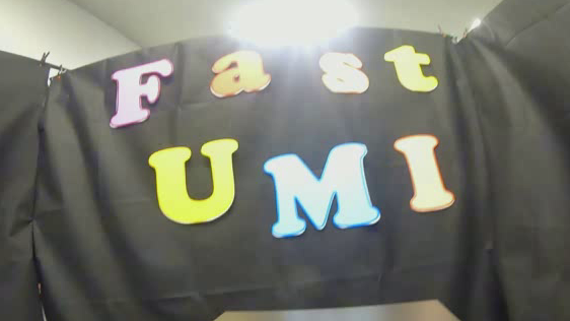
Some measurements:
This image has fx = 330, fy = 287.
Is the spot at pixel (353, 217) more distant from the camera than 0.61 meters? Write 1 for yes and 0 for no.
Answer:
1
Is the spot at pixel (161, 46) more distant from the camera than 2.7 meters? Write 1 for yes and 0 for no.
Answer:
0
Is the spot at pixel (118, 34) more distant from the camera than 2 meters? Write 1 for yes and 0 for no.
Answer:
1
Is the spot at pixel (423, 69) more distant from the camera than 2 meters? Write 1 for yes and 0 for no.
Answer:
0
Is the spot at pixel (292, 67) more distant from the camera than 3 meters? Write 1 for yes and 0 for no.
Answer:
0
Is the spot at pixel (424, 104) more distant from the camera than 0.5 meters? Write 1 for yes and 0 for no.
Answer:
1
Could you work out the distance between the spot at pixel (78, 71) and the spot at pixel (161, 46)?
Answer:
0.42 meters
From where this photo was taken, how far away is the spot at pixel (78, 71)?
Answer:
Somewhere near 1.32 meters.
